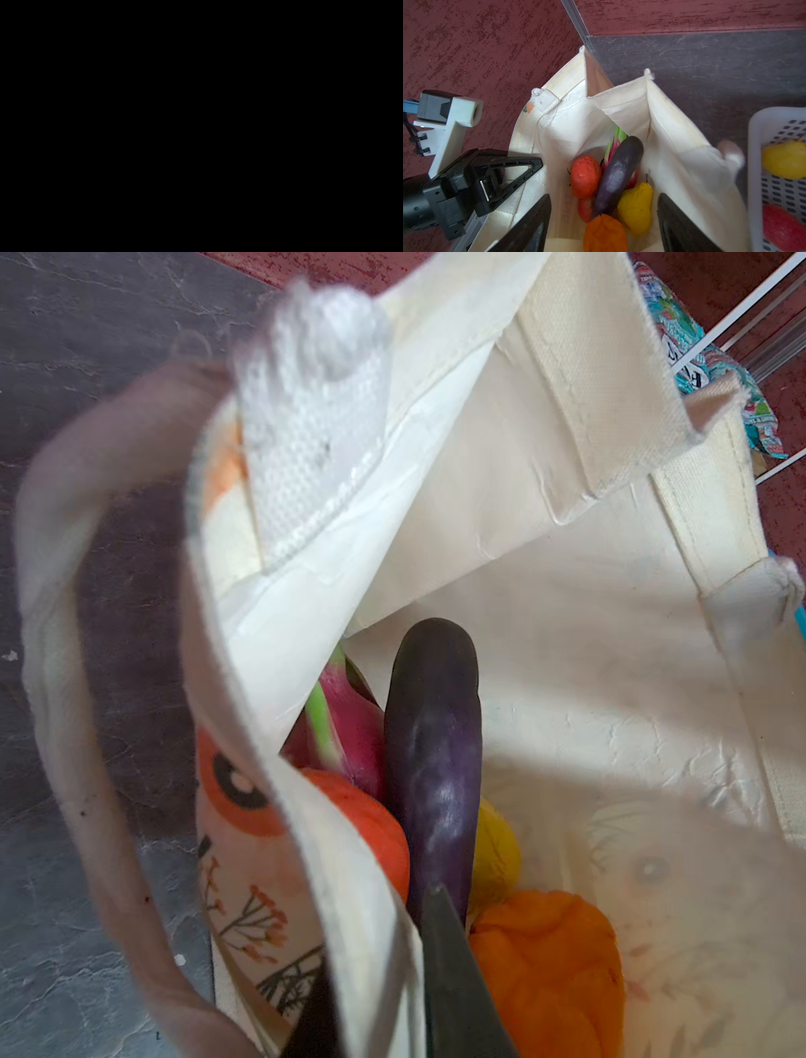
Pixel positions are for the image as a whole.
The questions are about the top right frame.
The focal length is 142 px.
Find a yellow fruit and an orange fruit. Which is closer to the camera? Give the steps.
Yellow fruit: at (634, 207), depth ≈ 24.3 cm
Orange fruit: at (604, 233), depth ≈ 21.6 cm
Compare the depths: 21.6 < 24.3
Closer: orange fruit
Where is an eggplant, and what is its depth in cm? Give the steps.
Location: (618, 174)
Edge pixels: (604, 172), (626, 184)
Size in pixels = sqrt((626 - 604)^2 + (184 - 172)^2) = 25 px
True size ≈ 4.4 cm
Depth = focal length * true size / size in pixels = 142 * 4.4 / 25 = 25.0 cm
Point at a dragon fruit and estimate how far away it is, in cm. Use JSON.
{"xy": [615, 135], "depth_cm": 32.1}
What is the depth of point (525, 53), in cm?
54.0
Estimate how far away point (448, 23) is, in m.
0.369
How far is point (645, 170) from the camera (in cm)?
31.5
